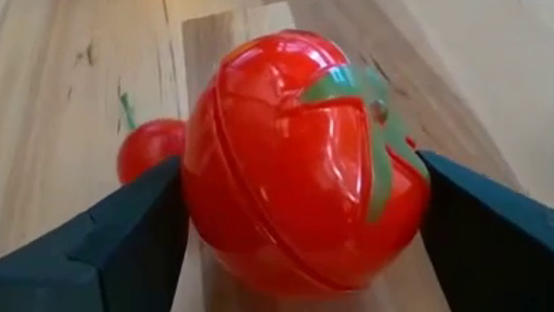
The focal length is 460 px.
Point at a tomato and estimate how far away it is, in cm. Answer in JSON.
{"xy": [301, 182], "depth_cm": 7.6}
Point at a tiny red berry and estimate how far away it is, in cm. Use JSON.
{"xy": [149, 145], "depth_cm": 11.5}
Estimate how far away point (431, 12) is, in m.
0.18
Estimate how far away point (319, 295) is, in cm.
8.3
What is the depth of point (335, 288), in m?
0.08
